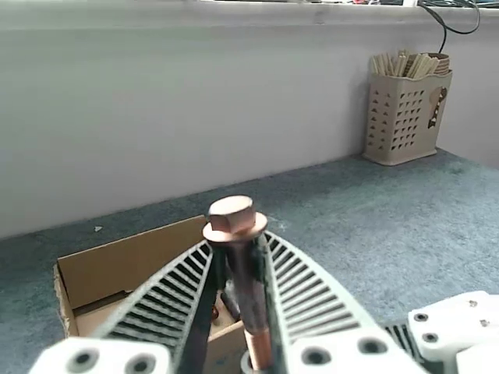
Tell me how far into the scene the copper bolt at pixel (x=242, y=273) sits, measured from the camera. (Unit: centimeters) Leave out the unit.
11.3
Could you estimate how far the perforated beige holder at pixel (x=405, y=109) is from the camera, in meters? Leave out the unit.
0.568
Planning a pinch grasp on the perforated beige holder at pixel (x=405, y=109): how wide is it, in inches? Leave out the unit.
4.9
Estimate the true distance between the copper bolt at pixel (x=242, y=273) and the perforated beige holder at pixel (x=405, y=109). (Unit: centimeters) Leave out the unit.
54.2
